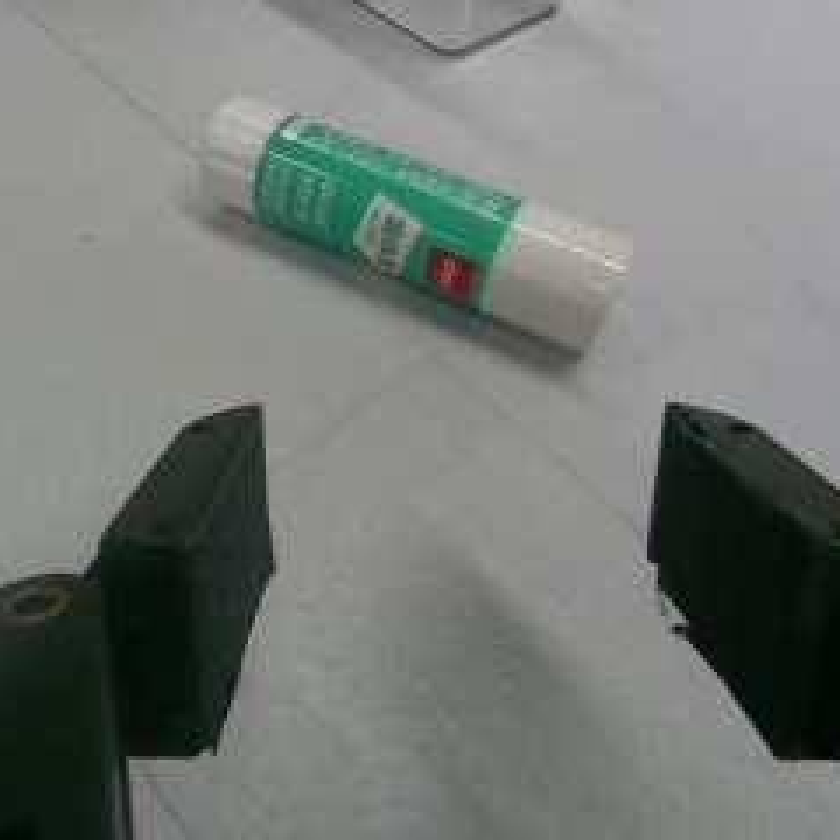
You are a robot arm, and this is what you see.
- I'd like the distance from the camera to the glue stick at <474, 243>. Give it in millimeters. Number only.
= 156
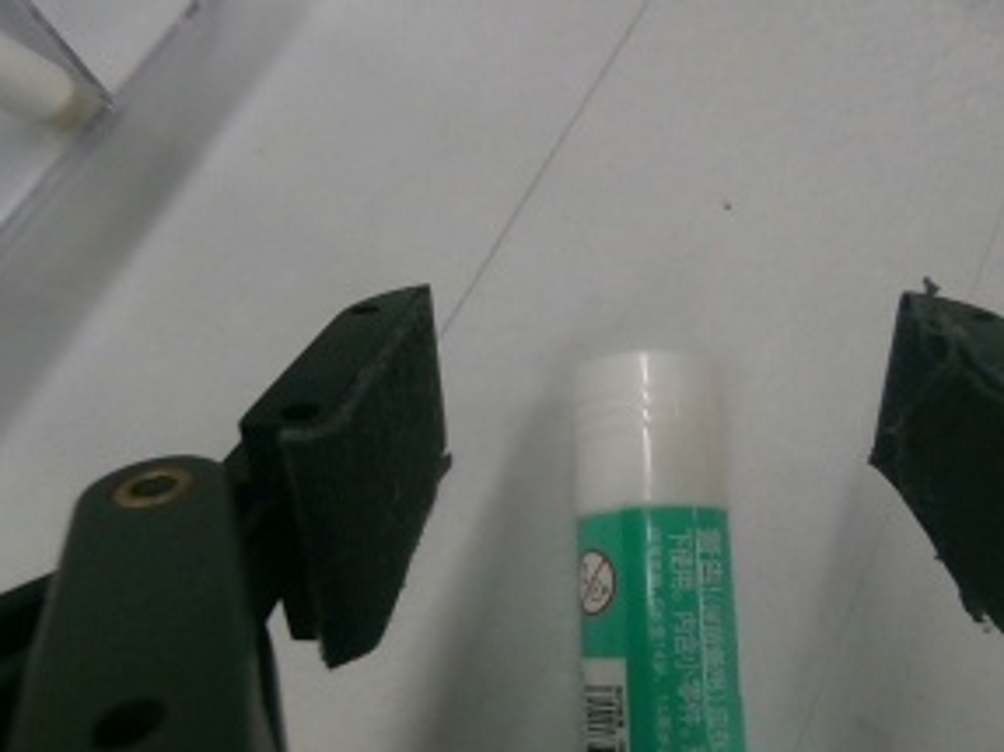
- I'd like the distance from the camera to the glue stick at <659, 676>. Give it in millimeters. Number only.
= 110
